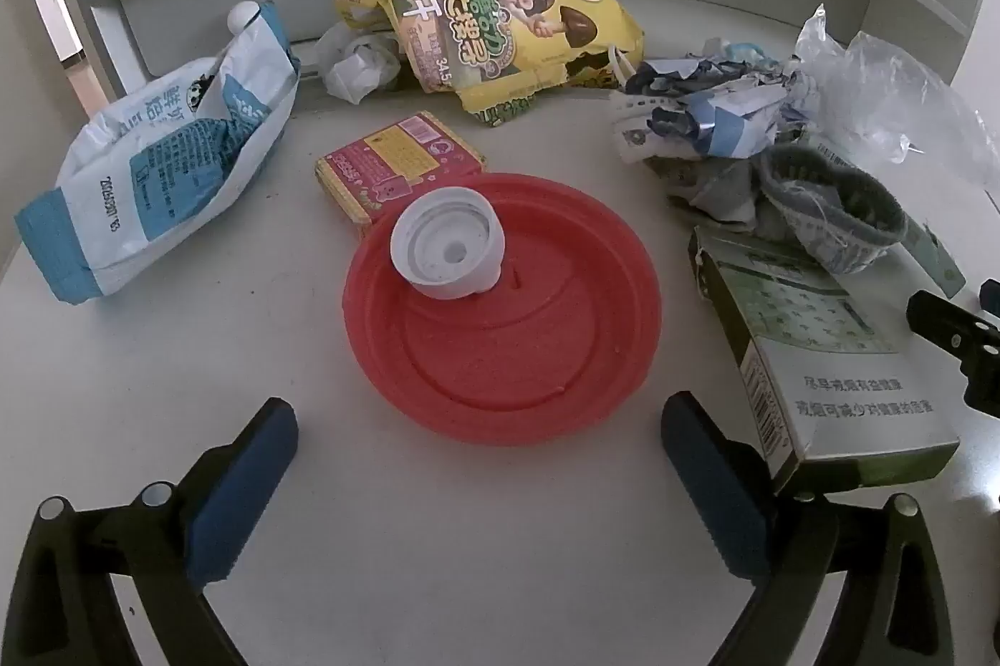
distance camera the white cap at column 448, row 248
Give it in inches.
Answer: ~5 in
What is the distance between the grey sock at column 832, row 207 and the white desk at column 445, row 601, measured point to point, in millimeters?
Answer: ~168 mm
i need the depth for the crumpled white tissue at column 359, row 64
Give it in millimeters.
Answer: ~178 mm
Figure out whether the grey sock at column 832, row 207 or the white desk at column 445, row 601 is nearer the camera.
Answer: the white desk
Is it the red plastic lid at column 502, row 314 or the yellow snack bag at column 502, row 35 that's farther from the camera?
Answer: the yellow snack bag
